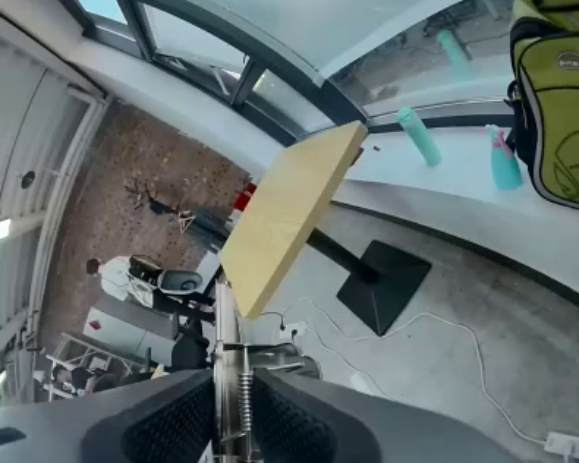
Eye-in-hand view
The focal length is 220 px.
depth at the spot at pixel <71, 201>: 2.26 meters
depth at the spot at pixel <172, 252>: 3.03 meters
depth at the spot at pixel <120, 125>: 2.39 meters
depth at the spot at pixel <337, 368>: 1.08 meters
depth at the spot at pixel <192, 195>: 2.99 meters
